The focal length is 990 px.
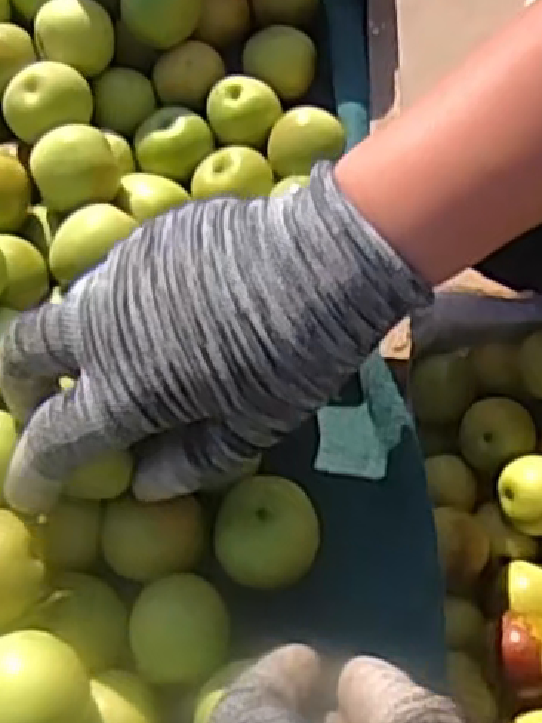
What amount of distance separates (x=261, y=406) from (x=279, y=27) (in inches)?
8.54

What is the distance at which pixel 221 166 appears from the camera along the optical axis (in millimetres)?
423

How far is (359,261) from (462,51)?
0.683 m

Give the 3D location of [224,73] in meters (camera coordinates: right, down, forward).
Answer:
(-0.022, -0.134, 0.449)

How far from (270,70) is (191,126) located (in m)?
0.048

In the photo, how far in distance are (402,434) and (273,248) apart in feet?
0.354

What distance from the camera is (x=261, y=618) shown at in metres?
0.369

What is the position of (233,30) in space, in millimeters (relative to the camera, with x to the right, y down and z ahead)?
(-19, -160, 463)

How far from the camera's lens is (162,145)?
0.430 metres

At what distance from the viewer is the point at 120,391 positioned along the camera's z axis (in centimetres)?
31.0

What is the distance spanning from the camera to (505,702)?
0.474 meters

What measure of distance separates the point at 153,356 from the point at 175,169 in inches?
5.89

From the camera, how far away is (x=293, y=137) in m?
0.427

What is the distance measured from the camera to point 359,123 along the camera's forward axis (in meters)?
0.436

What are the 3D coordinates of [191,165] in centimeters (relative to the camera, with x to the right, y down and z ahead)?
(-3.5, -8.7, 43.2)

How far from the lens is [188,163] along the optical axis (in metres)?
0.432

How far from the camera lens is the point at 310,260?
0.308 m
